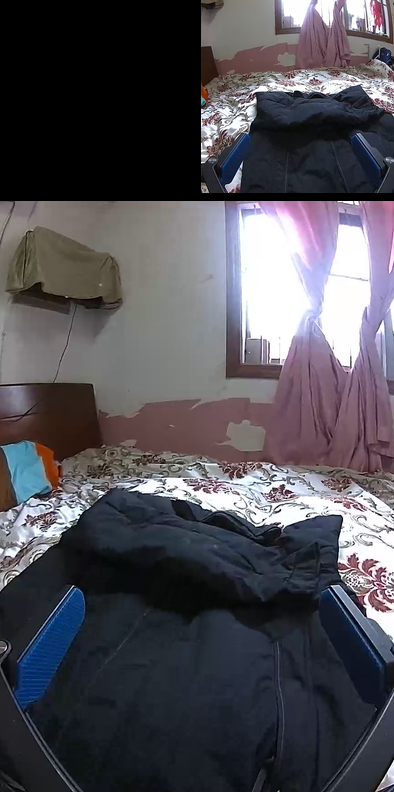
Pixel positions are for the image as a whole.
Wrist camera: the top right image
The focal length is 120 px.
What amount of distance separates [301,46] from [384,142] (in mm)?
1309

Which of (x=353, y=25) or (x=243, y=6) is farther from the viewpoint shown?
(x=353, y=25)

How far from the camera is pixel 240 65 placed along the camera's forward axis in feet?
4.608

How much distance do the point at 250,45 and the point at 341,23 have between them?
115.6 centimetres

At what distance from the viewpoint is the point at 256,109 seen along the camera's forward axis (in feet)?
1.590

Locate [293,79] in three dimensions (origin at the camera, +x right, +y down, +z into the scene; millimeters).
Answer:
(-36, -156, 1113)

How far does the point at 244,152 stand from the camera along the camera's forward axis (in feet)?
0.309

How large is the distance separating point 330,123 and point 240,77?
113.6 centimetres

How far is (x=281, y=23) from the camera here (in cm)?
125.6

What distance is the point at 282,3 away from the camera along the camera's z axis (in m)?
1.160

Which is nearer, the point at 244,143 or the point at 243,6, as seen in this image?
the point at 244,143

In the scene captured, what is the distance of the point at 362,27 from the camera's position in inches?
52.21

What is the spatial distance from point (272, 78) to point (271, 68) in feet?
1.207

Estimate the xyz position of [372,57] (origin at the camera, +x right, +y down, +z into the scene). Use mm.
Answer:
(1058, -569, 1443)

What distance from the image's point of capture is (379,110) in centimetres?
39.3

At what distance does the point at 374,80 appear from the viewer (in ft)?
3.623

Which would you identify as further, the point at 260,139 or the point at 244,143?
the point at 260,139

